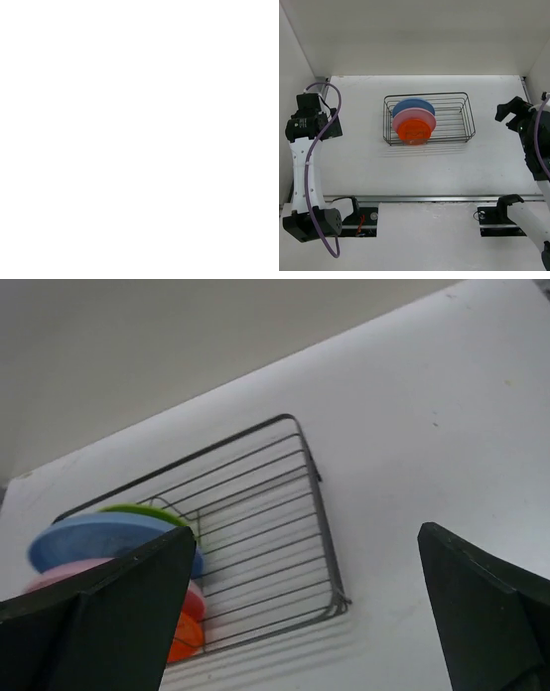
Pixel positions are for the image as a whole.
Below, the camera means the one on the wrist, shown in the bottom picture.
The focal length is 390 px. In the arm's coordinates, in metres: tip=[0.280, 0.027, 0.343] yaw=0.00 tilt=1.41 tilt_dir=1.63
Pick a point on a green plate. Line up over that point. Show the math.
Green plate: at (150, 509)
Going straight down, the gripper lands at: (433, 639)
Error right in the image ≈ -0.302 m
Error up in the image ≈ 0.154 m
Image right, in the arm's axes = (cos(yaw), sin(yaw)) = (cos(0.00), sin(0.00)) = (1.000, 0.000)
Image up, in the arm's axes = (-sin(yaw), cos(yaw)) = (0.000, 1.000)
Move = error right · image right + error up · image up = -0.302 · (1.000, 0.000) + 0.154 · (0.000, 1.000) = (-0.302, 0.154) m
New position = tip + move = (0.280, 0.027) + (-0.302, 0.154) = (-0.022, 0.181) m
Distance to move = √((-0.302)² + 0.154²) = 0.339 m
Lined up before moving (within 0.02 m)? 0.339 ≥ 0.02, so no
